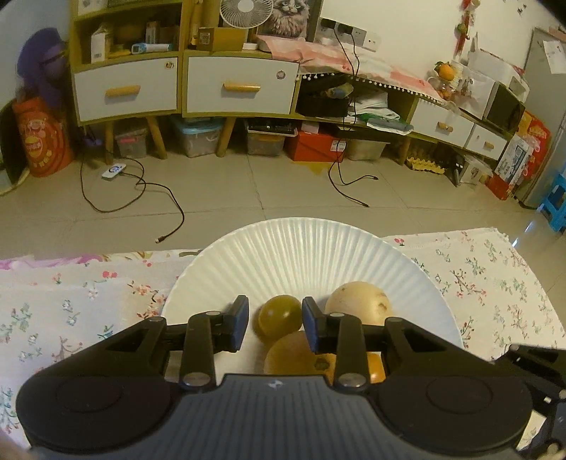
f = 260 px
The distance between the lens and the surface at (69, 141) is 78 cm.
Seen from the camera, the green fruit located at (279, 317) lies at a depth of 16 cm.
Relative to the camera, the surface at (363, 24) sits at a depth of 83 cm.
